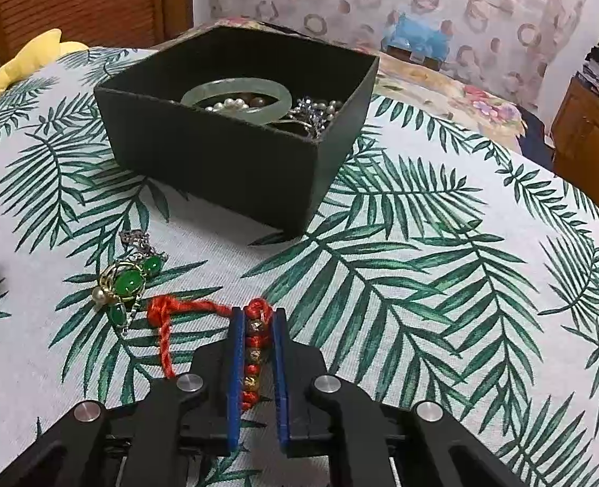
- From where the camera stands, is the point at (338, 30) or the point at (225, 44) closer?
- The point at (225, 44)
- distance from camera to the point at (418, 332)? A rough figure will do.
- 5 inches
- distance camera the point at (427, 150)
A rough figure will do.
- 9 inches
